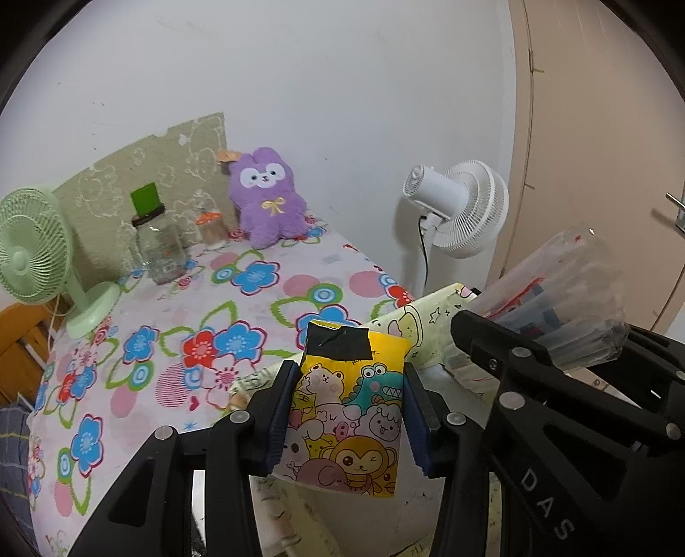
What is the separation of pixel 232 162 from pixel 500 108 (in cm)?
99.7

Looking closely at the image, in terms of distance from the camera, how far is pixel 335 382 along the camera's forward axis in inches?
4.10

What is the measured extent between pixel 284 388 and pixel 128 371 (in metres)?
0.338

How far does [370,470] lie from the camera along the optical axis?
8.2cm

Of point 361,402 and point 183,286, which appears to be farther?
point 183,286

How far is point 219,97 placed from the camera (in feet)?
1.259

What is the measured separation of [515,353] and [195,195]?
623 mm

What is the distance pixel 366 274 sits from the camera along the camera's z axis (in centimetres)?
39.9

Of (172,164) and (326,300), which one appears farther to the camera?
(172,164)

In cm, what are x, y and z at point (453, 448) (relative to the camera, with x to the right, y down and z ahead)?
(3.2, 4.4, 6.5)

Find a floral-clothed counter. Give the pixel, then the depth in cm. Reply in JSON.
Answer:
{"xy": [266, 300], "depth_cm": 36.6}

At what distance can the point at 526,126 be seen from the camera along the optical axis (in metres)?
0.683

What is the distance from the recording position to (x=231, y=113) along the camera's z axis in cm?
42.1

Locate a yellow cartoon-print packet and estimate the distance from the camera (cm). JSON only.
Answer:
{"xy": [351, 407], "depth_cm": 9.8}

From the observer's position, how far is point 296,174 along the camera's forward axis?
0.578 metres

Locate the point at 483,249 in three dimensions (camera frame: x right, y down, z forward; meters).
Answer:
(0.356, -0.130, 0.607)

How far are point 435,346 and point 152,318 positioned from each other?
0.417 metres

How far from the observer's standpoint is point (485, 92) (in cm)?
63.2

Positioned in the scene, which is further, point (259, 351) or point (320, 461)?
point (259, 351)
